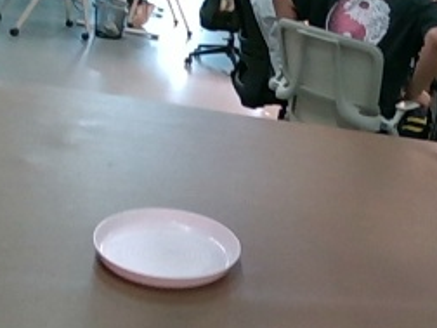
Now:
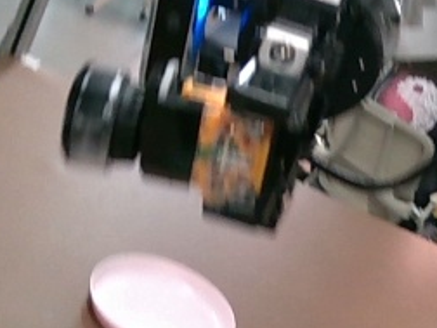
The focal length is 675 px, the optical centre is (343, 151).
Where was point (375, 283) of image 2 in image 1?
[361, 182]
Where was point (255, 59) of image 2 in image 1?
moved
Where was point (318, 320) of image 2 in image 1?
[316, 224]
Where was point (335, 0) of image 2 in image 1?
moved
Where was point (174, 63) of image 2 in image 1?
moved
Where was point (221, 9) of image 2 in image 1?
moved
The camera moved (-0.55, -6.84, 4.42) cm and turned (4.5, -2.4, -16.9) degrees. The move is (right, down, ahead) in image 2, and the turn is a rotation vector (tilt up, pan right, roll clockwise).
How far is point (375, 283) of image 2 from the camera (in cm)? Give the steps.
Match in image 1: (361, 182)
Lens distortion: small
Corrected for the turn = (361, 182) rotated by (-4.5, 2.4, 16.9) degrees = (371, 243)
Disparity in y = 243 − 283 = -40 px
Pixels from centre = 243 − 151 = 92 px
Depth = (focal length × move down − pixels from centre × move ahead) / disparity = (675 × (-6.84) − 92 × 4.42) / (-40) = (-4617 − 406.64) / (-40) = -5023.64 / (-40) = 125.6 cm
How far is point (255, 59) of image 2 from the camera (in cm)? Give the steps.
Match in image 1: it moved, so can't triangulate
Depth by eye ≈ 32.5 cm
